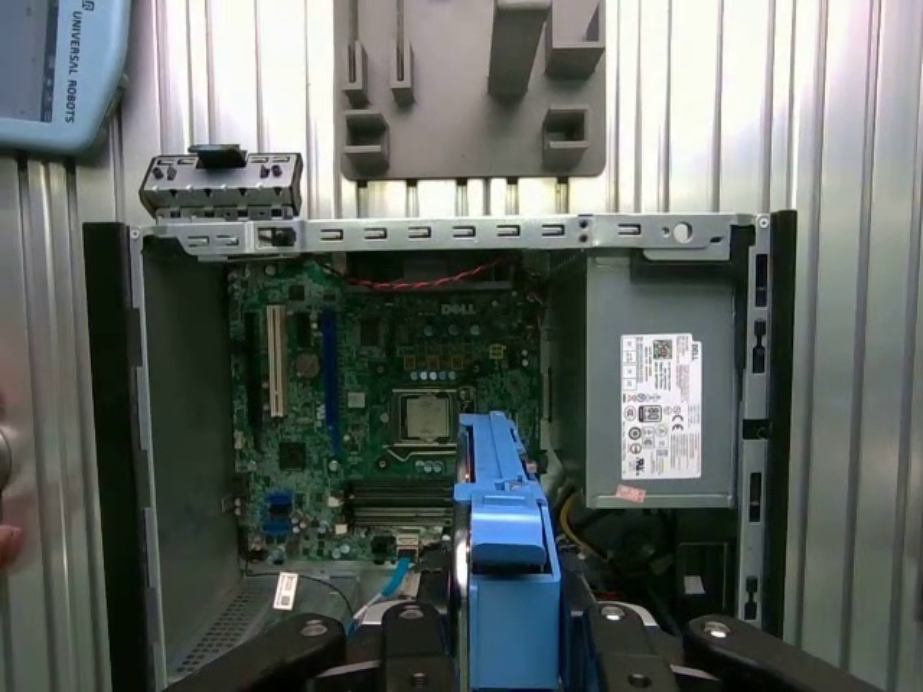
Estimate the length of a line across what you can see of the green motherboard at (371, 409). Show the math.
Physical size ~ 24.3 cm
Edge pixels: (233, 412), (539, 407)
Size in pixels = sqrt((539 - 233)**2 + (412 - 407)**2) = 306 px
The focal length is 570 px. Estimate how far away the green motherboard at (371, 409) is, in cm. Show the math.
Depth = focal length * physical size / size in pixels = 570 * 24.3 / 306 = 45.3 cm
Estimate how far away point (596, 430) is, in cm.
30.4
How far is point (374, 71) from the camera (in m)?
0.438
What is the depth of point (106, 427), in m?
0.295
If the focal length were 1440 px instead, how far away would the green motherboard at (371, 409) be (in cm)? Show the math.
Depth = focal length * physical size / size in pixels = 1440 * 24.3 / 306 = 114.4 cm
